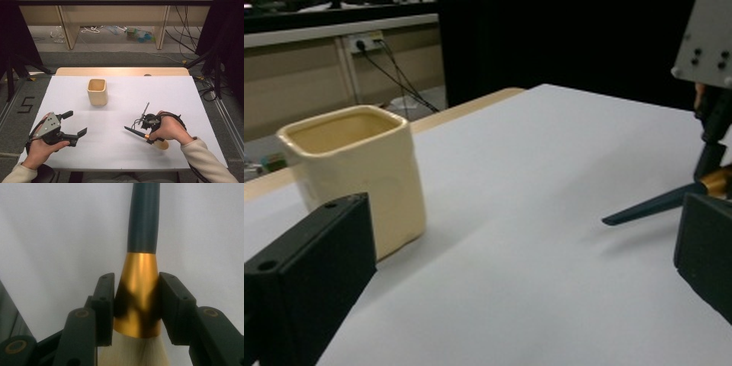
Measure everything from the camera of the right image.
Input: Which of these is closer to the viewer: the cup at (358, 171) or the held brush at (650, 208)?
Output: The cup
Input: Please verify whether the lens is less than 17cm from the surface at (375, 287). Answer yes or no.
Output: No
Input: Work out how far the surface at (283, 78) is from the camera's viewpoint. Answer in cm.
Output: 143.2cm
Input: Along the viewing direction, how far away is the surface at (692, 140)? Answer in cm.
Output: 45.4cm
Input: Give me the direct distance from the cup at (358, 171) to the held brush at (650, 208). Answer in cm.
Output: 23.5cm
Input: What distance separates the surface at (651, 145) from the camera? Answer in cm.
Output: 44.7cm
Input: Please estimate how far the surface at (651, 145) lies from the surface at (692, 140). Answer in cm.
Output: 6.4cm
